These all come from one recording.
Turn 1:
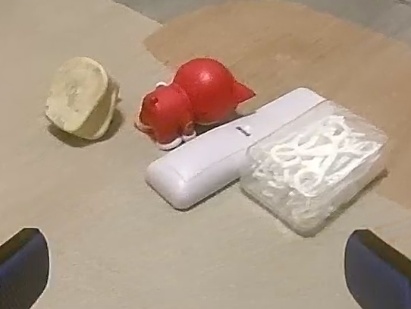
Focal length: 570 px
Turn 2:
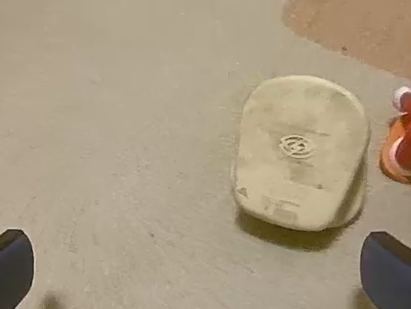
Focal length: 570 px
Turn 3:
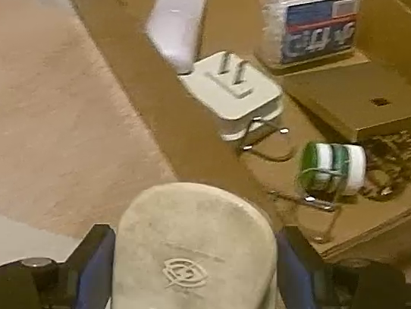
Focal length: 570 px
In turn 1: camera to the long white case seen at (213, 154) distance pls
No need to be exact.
Approximately 13 in
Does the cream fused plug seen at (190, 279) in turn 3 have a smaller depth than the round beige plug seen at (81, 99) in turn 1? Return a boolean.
True
